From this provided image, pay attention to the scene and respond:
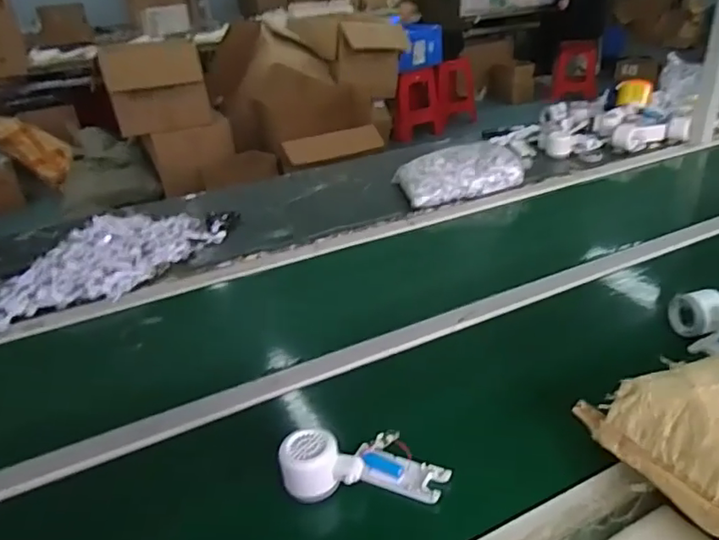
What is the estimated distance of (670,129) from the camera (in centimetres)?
144.4

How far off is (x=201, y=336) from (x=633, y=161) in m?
1.138

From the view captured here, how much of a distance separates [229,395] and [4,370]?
39.2 centimetres

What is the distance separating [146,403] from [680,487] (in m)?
0.869

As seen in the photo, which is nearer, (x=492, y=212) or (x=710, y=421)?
(x=710, y=421)

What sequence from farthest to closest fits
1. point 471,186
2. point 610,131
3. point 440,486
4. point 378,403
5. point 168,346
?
1. point 610,131
2. point 471,186
3. point 168,346
4. point 378,403
5. point 440,486

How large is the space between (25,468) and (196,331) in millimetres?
416

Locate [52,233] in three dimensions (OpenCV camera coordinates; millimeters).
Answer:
(-635, -73, 1255)

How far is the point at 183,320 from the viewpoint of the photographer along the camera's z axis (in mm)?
1033

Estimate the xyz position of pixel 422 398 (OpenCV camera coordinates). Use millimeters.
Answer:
(94, 192, 842)

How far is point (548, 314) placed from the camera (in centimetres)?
85.0

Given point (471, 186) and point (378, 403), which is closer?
point (378, 403)

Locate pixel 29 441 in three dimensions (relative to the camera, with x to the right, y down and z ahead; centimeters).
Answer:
(-49.9, 26.1, 89.3)

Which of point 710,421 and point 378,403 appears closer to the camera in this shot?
point 710,421

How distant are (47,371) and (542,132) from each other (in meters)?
1.235

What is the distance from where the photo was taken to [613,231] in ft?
5.137

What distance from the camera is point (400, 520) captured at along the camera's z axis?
0.638m

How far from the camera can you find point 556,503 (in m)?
0.544

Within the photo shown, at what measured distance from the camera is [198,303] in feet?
3.426

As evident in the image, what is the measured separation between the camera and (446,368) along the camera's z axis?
85.0 cm

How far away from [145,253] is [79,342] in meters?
0.204

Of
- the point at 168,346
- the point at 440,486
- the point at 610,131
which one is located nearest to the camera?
the point at 440,486

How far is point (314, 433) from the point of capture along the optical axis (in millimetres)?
595
